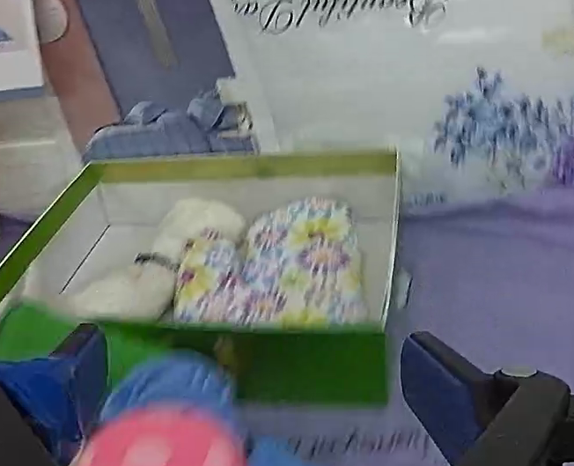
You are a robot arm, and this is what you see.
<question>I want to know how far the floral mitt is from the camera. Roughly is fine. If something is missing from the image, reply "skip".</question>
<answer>around 489 mm</answer>
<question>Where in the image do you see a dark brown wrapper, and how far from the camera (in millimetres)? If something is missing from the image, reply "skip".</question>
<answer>skip</answer>
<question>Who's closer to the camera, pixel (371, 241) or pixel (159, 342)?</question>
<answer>pixel (159, 342)</answer>
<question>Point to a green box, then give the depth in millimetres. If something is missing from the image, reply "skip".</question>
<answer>(190, 168), 560 mm</answer>
